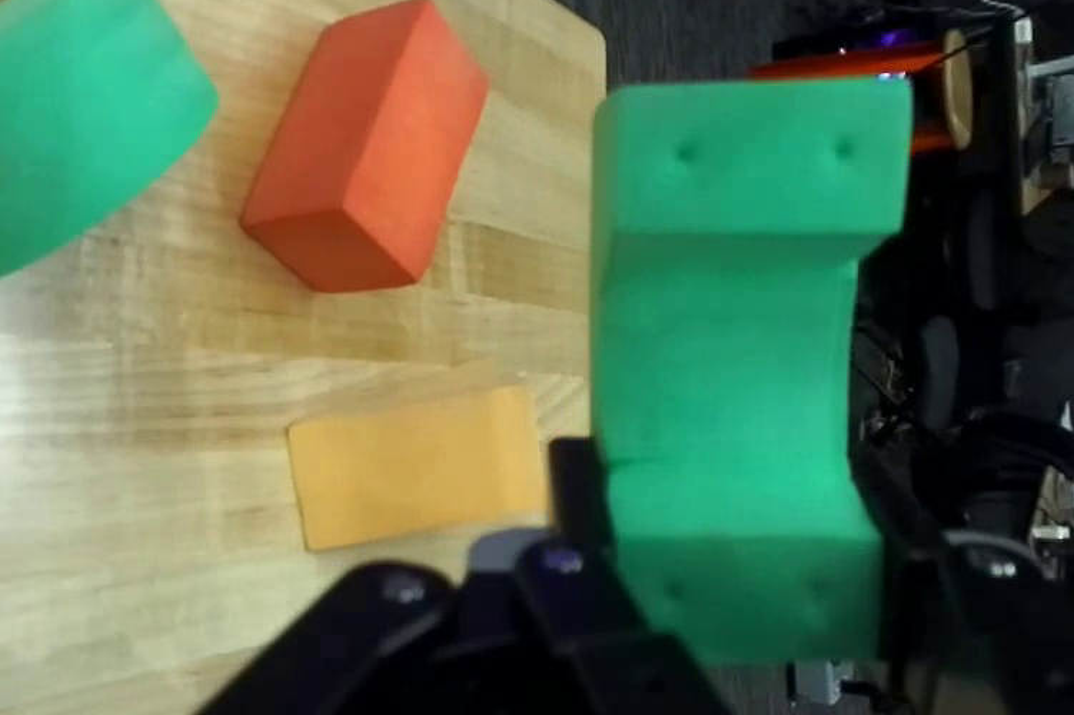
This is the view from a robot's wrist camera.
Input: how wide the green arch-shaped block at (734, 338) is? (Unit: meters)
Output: 0.038 meters
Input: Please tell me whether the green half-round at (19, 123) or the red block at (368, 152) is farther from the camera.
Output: the red block
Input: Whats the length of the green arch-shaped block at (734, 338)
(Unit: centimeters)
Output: 7.9 centimeters
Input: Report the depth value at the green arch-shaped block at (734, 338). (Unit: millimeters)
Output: 152 millimeters
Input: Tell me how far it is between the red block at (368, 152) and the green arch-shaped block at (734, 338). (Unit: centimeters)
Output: 14.3 centimeters
